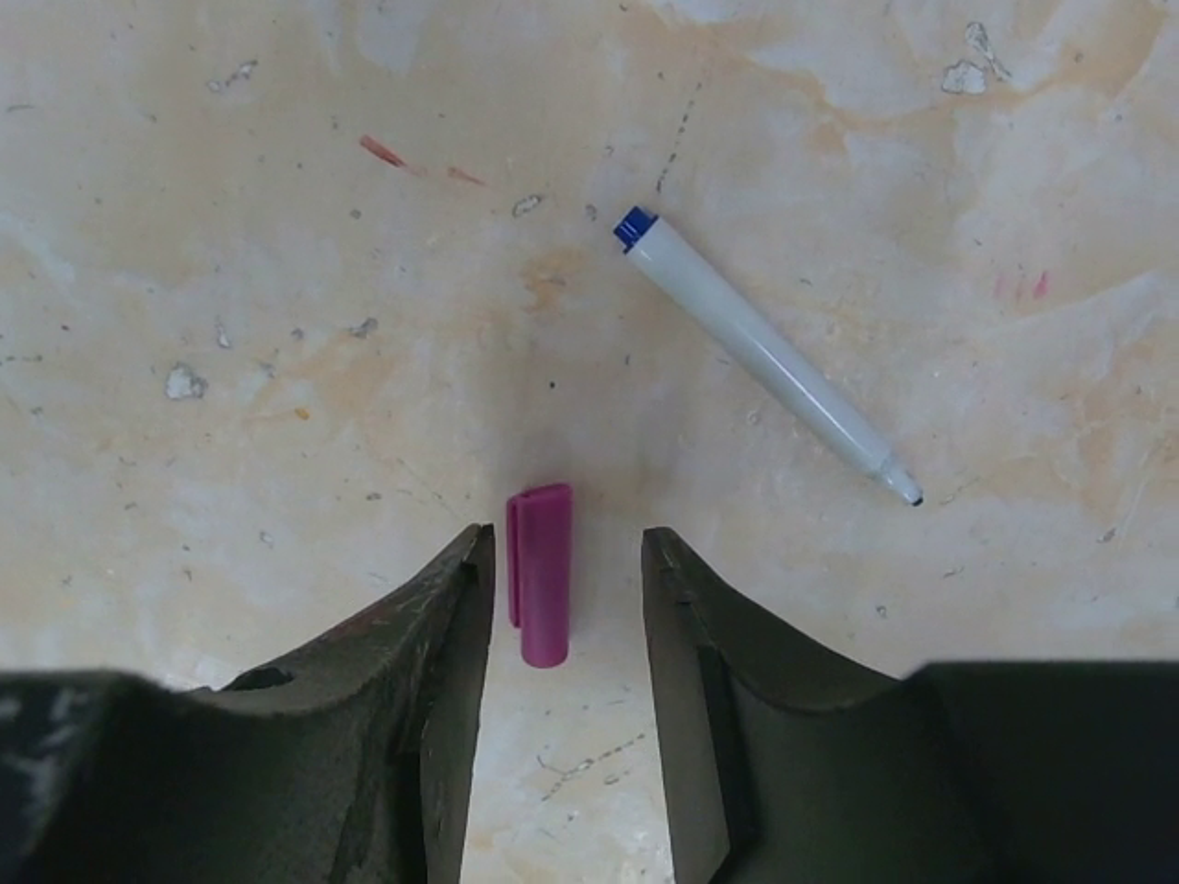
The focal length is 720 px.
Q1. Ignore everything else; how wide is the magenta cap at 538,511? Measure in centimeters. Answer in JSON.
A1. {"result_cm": 1.3}

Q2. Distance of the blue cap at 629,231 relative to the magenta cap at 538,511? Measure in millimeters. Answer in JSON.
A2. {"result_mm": 60}

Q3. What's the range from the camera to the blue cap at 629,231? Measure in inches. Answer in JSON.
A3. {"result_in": 5.4}

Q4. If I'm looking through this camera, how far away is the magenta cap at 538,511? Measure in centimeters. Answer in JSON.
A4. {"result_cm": 15.3}

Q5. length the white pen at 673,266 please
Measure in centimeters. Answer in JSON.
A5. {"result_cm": 8.3}

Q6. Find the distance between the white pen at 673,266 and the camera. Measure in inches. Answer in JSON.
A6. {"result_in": 5.4}

